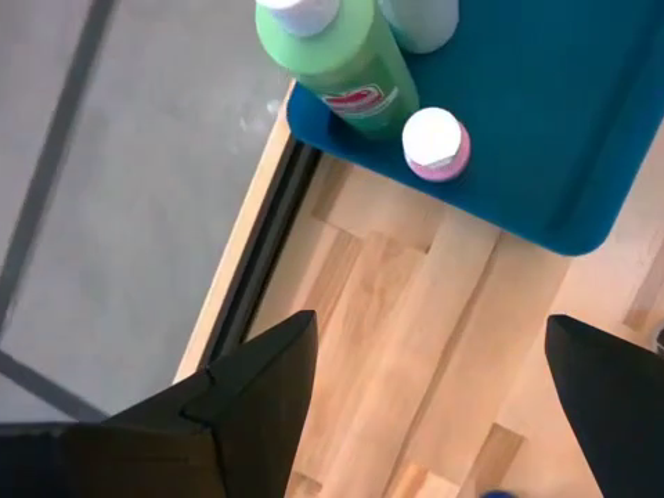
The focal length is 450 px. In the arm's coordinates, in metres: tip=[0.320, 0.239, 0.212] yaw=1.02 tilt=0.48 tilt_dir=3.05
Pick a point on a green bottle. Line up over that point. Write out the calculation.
Green bottle: at (325, 36)
Going straight down, the gripper lands at: (474, 303)
Gap right in the image ≈ -0.047 m
Gap up in the image ≈ 0.105 m
Image right, in the arm's axes = (cos(yaw), sin(yaw)) = (cos(1.02), sin(1.02)) = (0.523, 0.852)
Image up, in the arm's axes = (-sin(yaw), cos(yaw)) = (-0.852, 0.523)
Move = gap right × image right + gap up × image up = -0.047 × (0.523, 0.852) + 0.105 × (-0.852, 0.523) = (-0.114, 0.015) m
Goal = tip + move = (0.320, 0.239) + (-0.114, 0.015) = (0.206, 0.254) m
Length of the move = √((-0.114)² + 0.015²) = 0.115 m
Lined up before the move (within 0.02 m)? 0.115 ≥ 0.02, so no
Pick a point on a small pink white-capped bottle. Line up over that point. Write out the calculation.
Small pink white-capped bottle: at (436, 143)
Going straight down, the gripper lands at: (474, 303)
Gap right in the image ≈ -0.011 m
Gap up in the image ≈ 0.075 m
Image right, in the arm's axes = (cos(yaw), sin(yaw)) = (cos(1.02), sin(1.02)) = (0.523, 0.852)
Image up, in the arm's axes = (-sin(yaw), cos(yaw)) = (-0.852, 0.523)
Move = gap right × image right + gap up × image up = -0.011 × (0.523, 0.852) + 0.075 × (-0.852, 0.523) = (-0.070, 0.030) m
Goal = tip + move = (0.320, 0.239) + (-0.070, 0.030) = (0.250, 0.269) m
Length of the move = √((-0.070)² + 0.030²) = 0.076 m
Lined up before the move (within 0.02 m)? 0.076 ≥ 0.02, so no
